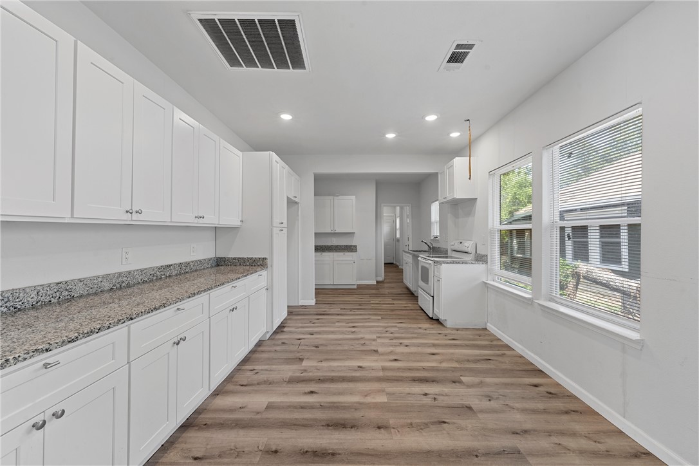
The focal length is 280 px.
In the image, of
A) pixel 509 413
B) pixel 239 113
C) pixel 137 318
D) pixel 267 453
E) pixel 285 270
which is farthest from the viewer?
pixel 285 270

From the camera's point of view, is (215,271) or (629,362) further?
(215,271)

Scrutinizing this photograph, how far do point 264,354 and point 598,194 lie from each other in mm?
3346

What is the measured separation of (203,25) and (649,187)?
3.02m

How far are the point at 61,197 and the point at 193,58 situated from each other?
1.56 meters

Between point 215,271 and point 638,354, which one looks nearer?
point 638,354

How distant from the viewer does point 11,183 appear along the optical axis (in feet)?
3.81

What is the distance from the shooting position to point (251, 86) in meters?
2.72

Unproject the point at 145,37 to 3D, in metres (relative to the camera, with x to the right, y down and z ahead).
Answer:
(-1.48, -1.42, 2.06)

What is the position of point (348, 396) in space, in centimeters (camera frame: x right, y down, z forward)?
(-1, 130, 226)

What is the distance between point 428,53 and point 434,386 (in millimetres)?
2702

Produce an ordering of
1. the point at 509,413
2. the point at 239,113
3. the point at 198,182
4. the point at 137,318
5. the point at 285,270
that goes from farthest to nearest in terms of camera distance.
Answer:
the point at 285,270 > the point at 239,113 > the point at 198,182 > the point at 509,413 > the point at 137,318

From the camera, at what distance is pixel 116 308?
4.81ft

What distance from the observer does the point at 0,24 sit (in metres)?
1.13

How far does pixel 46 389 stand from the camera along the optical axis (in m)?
1.02

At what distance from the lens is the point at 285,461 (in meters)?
1.64

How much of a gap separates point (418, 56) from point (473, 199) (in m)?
2.65

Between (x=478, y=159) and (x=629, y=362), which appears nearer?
(x=629, y=362)

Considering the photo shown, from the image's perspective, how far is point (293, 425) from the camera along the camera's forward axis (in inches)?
75.8

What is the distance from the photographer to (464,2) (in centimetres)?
172

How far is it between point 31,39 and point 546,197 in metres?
3.61

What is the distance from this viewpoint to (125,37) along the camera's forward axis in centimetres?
206

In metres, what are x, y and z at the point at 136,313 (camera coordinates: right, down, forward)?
(-1.06, 0.40, 1.41)
